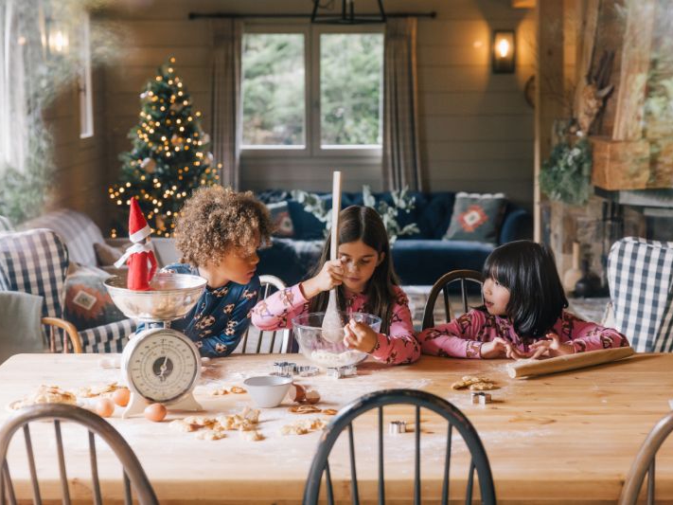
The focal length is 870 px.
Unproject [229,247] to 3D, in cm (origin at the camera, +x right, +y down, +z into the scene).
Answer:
(-25, -1, 200)

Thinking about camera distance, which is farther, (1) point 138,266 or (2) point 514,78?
(2) point 514,78

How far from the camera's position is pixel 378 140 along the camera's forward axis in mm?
7068

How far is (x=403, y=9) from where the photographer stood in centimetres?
687

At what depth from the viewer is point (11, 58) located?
186 inches

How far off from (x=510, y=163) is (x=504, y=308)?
5076 mm

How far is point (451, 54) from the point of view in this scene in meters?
6.93

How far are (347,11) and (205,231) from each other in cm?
504

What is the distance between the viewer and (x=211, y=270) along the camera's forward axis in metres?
2.07

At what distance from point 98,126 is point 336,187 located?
5404 mm

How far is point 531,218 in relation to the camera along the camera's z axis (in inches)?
263

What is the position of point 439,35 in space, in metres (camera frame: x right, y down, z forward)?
(0.82, -1.72, 6.91)

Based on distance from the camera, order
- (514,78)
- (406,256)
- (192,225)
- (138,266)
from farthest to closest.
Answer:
(514,78) > (406,256) > (192,225) > (138,266)

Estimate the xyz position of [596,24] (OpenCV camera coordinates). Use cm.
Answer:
(162, -142, 541)

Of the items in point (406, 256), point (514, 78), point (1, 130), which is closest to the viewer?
point (1, 130)

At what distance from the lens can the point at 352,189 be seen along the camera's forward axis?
7019 mm

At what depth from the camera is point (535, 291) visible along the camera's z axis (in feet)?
6.82

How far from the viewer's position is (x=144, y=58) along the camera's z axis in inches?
272

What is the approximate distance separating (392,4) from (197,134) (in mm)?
2041

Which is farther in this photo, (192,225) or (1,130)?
(1,130)

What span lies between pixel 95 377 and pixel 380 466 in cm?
84

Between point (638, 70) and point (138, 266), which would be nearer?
point (138, 266)

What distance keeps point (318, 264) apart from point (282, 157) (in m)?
4.88
